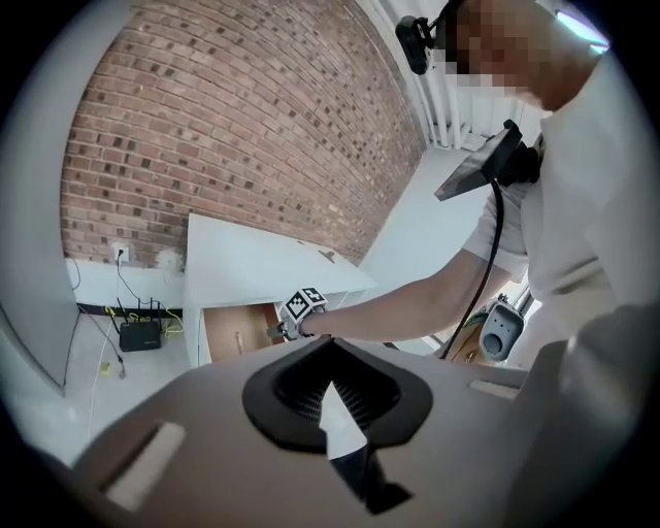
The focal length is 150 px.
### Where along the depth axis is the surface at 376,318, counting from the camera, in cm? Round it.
27 centimetres

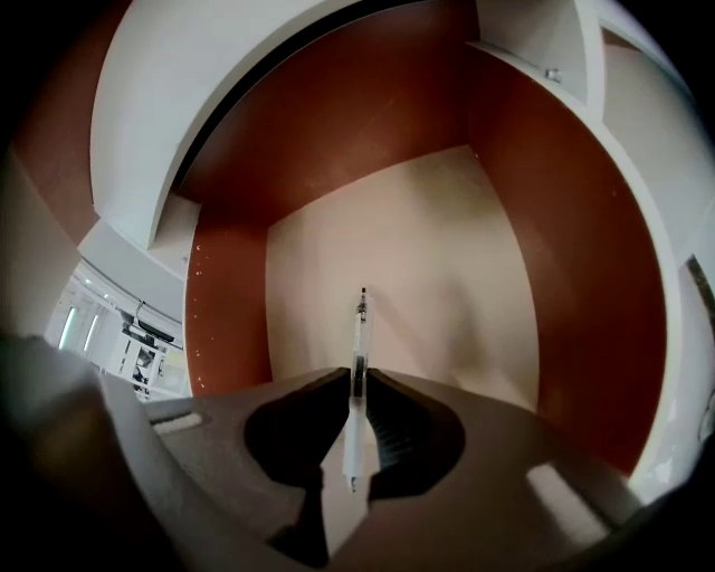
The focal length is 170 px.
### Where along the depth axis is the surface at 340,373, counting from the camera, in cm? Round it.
10 centimetres

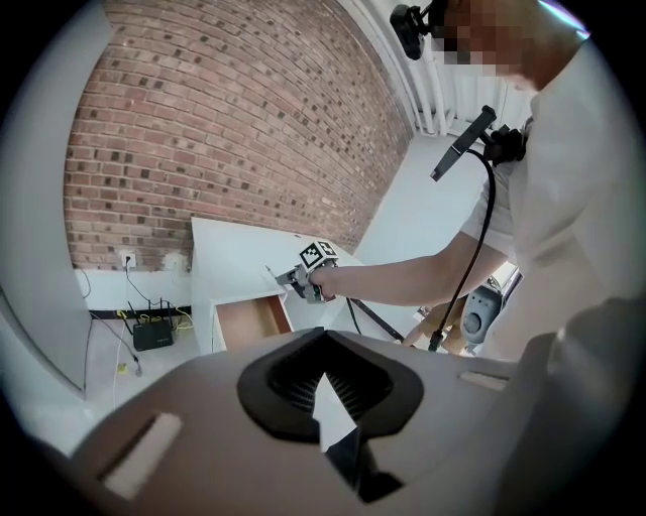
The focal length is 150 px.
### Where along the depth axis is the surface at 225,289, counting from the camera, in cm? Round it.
40 centimetres

